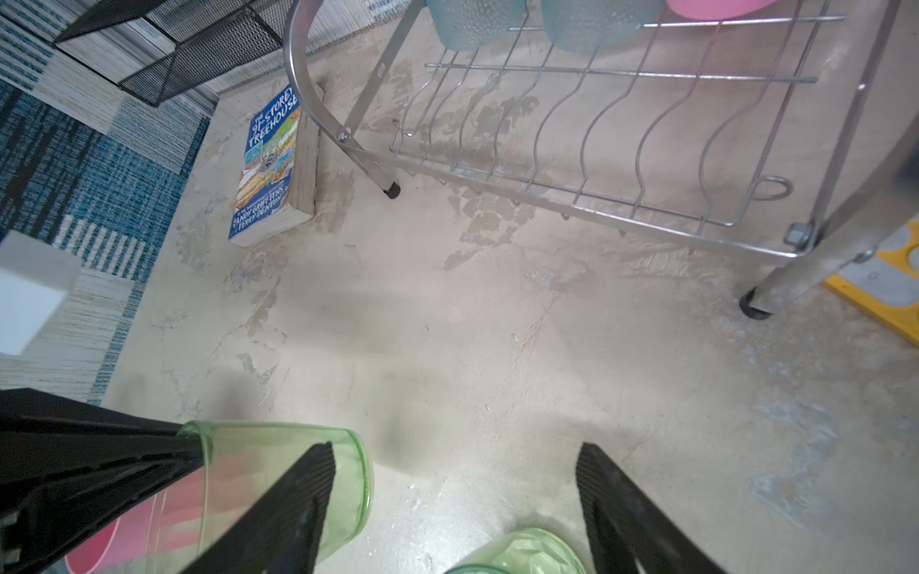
the steel dish rack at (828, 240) offset from gripper (L/R)	right 0.136 metres
the book up/down offset (gripper frame)	up 0.004 metres
lateral gap from the fingertips to the book	left 0.210 metres
sensor-to-book distance	0.388 metres
